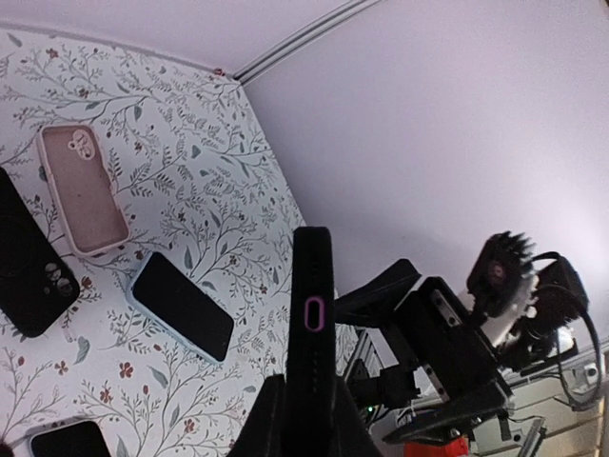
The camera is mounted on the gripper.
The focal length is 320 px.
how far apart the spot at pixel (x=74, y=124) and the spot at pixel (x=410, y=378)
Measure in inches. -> 26.0 inches.
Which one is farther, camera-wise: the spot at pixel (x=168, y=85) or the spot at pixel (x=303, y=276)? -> The spot at pixel (x=168, y=85).
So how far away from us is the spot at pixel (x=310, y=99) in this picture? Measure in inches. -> 29.2 inches.
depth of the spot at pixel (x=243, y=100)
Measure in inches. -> 28.3 inches.
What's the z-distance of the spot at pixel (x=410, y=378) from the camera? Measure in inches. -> 21.2 inches.
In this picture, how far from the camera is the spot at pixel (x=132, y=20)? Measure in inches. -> 15.6 inches.
